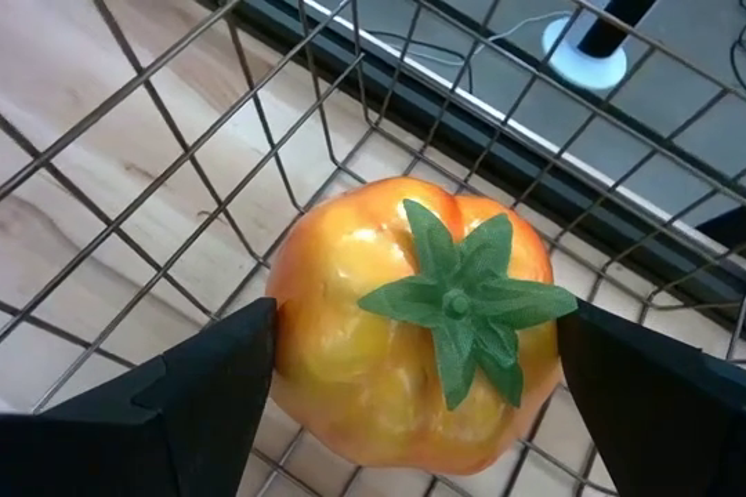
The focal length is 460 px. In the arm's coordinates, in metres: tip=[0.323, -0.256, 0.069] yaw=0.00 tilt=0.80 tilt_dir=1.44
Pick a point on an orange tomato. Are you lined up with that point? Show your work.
Orange tomato: pixel (420, 325)
Where the gripper would land if it went straight down: (429, 323)
Gap right in the image ~ -0.006 m
Gap up in the image ~ -0.004 m
Image right, in the arm's axes = (cos(yaw), sin(yaw)) = (cos(0.00), sin(0.00)) = (1.000, 0.000)
Image up, in the arm's axes = (-sin(yaw), cos(yaw)) = (0.000, 1.000)
Move = gap right * image right + gap up * image up = -0.006 * (1.000, 0.000) + (-0.004) * (0.000, 1.000) = (-0.006, -0.004) m
New position = tip + move = (0.323, -0.256) + (-0.006, -0.004) = (0.317, -0.260) m
Distance to move = sqrt((-0.006)**2 + (-0.004)**2) = 0.007 m
Lined up (within 0.02 m)? 0.007 < 0.02, so yes
